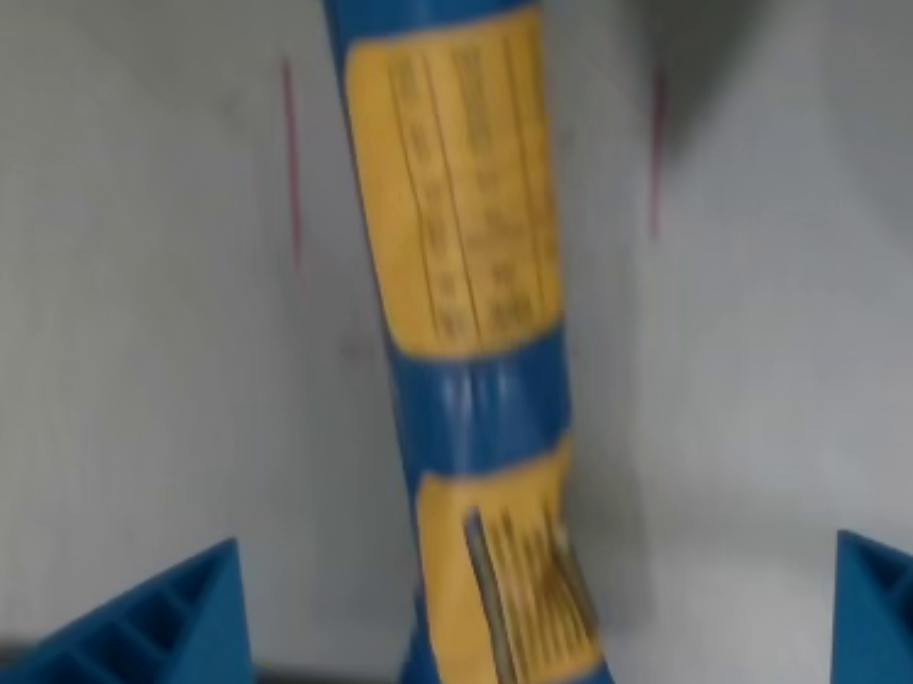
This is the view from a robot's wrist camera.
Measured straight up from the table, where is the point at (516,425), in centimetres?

3 cm

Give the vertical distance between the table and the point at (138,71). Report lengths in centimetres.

0 cm

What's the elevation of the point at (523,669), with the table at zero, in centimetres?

3 cm

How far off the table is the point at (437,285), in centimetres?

3 cm

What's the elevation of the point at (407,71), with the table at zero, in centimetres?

4 cm

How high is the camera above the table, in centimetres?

27 cm

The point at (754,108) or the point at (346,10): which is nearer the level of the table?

The point at (754,108)

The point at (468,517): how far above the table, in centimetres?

3 cm

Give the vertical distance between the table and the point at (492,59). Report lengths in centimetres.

4 cm

